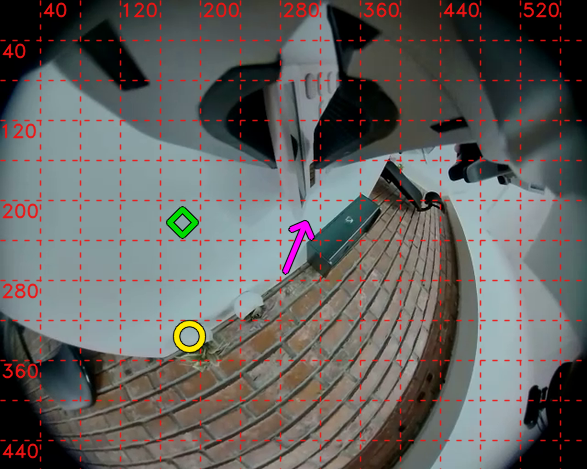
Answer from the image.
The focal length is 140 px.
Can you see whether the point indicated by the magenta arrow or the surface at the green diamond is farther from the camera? the point indicated by the magenta arrow
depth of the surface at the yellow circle 17.8 cm
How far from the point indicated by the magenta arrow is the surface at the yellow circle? 30.7 cm
